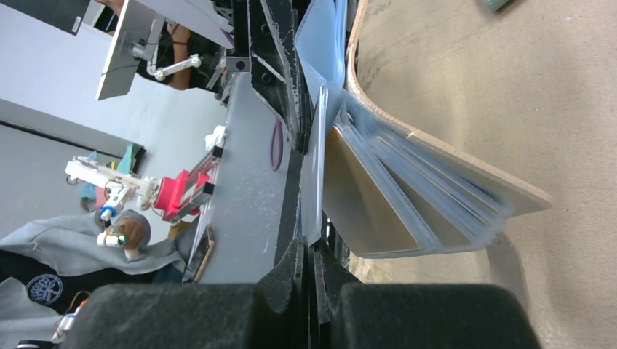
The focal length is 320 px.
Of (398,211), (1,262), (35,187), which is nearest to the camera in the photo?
(398,211)

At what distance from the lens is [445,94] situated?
278 mm

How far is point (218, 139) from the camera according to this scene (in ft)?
2.940

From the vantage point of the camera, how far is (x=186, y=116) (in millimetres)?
3116

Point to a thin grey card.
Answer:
(313,181)

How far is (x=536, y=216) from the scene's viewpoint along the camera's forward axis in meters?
0.187

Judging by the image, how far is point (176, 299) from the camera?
33mm

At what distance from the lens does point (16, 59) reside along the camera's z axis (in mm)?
2509

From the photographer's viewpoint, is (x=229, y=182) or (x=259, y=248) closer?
(x=259, y=248)

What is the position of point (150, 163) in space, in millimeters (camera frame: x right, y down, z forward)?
(-1492, -135, 2861)

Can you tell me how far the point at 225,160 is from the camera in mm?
828

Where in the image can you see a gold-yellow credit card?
(358, 198)

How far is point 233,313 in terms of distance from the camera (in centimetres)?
3.2

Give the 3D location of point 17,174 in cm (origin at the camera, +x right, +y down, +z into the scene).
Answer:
(-242.4, -2.6, 254.5)

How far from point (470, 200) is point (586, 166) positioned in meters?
0.108

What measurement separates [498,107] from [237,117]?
735 millimetres

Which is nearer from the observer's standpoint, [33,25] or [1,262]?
[1,262]

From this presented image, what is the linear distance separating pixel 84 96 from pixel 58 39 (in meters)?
0.510

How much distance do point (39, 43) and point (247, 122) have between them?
296.2cm
